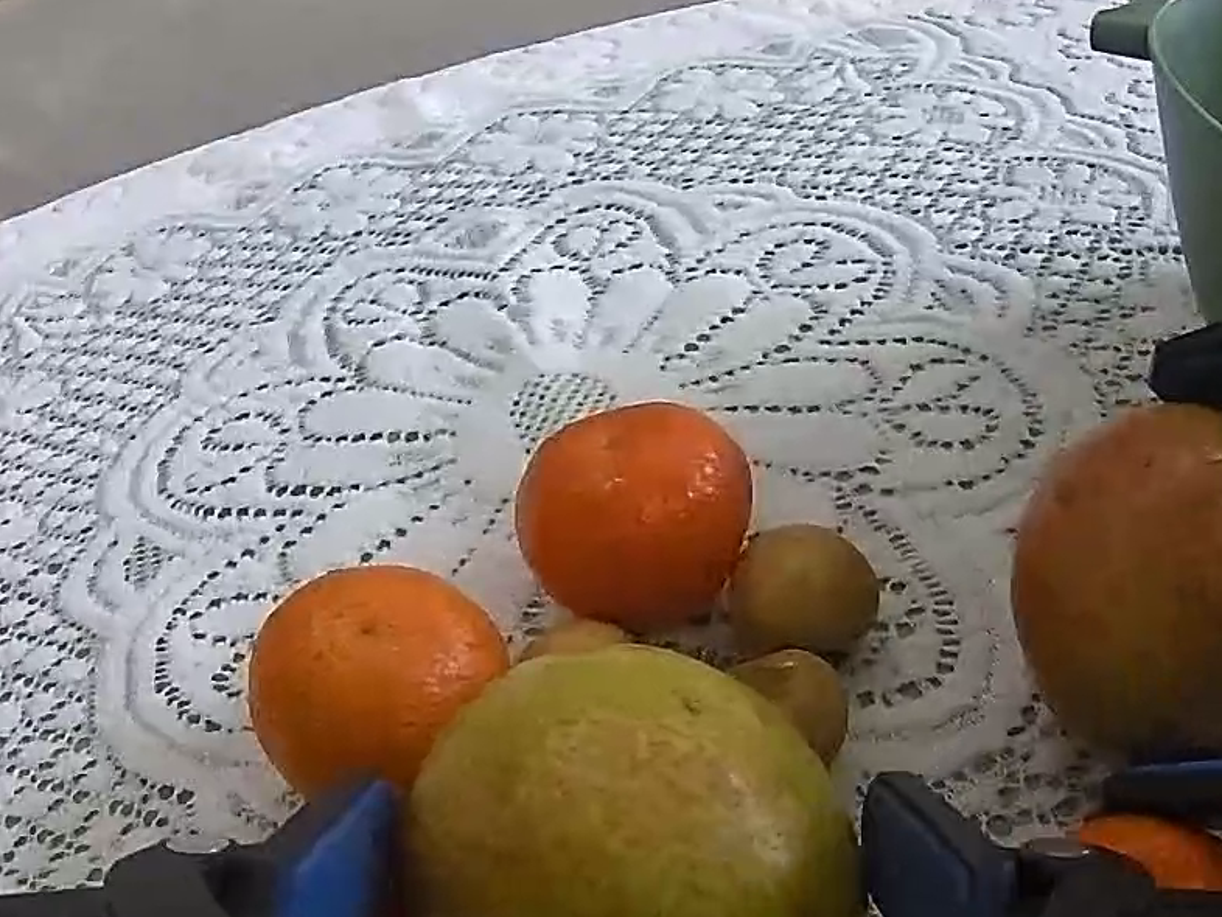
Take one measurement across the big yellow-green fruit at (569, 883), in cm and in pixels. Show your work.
Real size ≈ 5.7 cm
Endpoints: (412, 901), (856, 852)
Size in pixels = √((856 − 412)² + (901 − 852)²) = 447 px
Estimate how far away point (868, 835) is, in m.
0.147
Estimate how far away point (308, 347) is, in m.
0.334
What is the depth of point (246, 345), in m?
0.342
